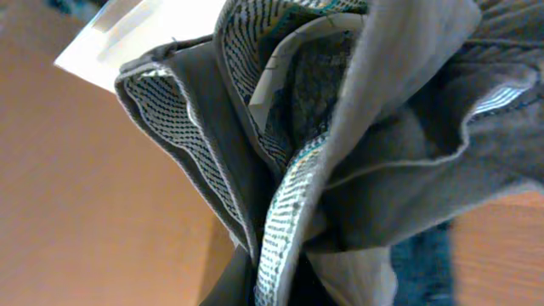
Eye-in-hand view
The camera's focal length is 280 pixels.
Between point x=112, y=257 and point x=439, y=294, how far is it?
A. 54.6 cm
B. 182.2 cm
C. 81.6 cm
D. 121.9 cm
A.
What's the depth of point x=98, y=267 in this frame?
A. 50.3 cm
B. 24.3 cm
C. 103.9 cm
A.
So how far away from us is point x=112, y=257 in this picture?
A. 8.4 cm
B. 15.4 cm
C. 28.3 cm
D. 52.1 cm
D.
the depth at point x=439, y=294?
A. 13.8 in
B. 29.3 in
A.
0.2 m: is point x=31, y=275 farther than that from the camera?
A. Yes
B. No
A.
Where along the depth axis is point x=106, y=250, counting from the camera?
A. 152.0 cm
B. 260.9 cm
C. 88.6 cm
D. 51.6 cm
D.
